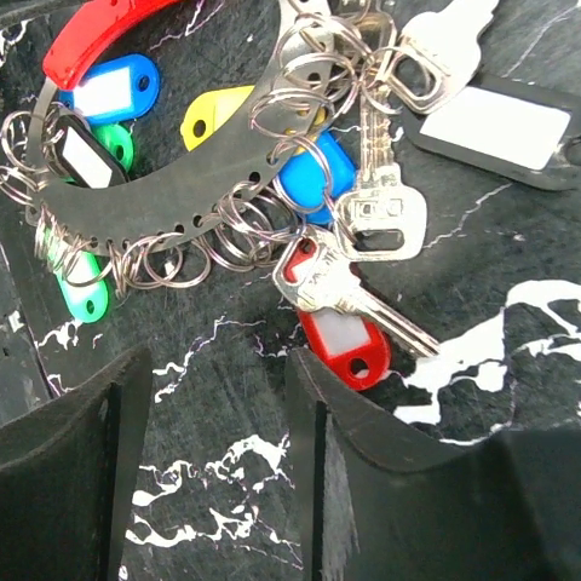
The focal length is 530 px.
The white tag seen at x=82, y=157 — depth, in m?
It's 0.199 meters away.
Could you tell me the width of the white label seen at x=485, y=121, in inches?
Approximately 0.5 inches.
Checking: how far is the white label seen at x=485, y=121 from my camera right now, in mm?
About 125 millimeters from the camera.
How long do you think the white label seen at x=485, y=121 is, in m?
Approximately 0.028 meters.
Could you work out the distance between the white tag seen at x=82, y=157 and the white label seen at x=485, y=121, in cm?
Roughly 14.1 centimeters.
